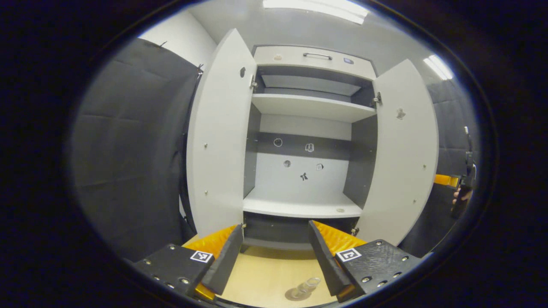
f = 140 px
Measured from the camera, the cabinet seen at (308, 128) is 0.703 m away.
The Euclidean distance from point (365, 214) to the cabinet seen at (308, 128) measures 0.554 m.
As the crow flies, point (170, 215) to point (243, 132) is 0.920 m.
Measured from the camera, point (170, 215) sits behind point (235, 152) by 0.327 m.
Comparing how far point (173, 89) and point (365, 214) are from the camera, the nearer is point (365, 214).
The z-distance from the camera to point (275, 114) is 0.705 m.
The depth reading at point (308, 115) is 0.668 m.
